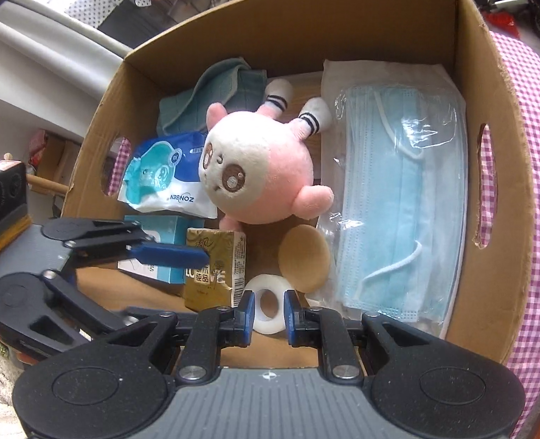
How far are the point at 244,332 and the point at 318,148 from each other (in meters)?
0.162

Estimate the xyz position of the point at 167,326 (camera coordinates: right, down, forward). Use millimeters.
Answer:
(-35, 36, 80)

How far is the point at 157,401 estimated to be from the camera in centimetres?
4.4

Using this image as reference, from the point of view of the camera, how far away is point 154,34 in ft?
3.451

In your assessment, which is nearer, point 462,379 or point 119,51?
point 462,379

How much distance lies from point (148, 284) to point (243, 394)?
244mm

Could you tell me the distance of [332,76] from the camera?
0.189 meters

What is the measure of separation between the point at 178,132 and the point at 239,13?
145 mm

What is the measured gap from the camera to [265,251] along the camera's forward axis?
0.214 metres

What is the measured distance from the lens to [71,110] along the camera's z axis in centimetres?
79.7

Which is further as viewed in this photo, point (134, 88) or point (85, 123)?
point (85, 123)

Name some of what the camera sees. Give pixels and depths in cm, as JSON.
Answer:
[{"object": "white tape roll", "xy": [267, 306], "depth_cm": 20.2}, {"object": "wipes pack", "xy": [165, 177], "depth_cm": 24.5}, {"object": "gold tissue pack", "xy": [215, 268], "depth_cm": 20.1}, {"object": "tan round puff", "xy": [304, 263], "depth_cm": 18.8}, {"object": "green cloth", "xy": [211, 96], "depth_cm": 24.3}, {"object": "cardboard box", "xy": [489, 268], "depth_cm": 8.9}]

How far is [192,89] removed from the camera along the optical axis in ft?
0.923

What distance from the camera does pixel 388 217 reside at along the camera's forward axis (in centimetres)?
16.1

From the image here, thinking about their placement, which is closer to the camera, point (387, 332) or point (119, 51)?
point (387, 332)

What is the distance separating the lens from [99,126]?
24.4 cm

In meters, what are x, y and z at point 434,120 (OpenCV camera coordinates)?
(0.116, -0.072, 0.152)

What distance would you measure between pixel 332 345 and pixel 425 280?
108 millimetres
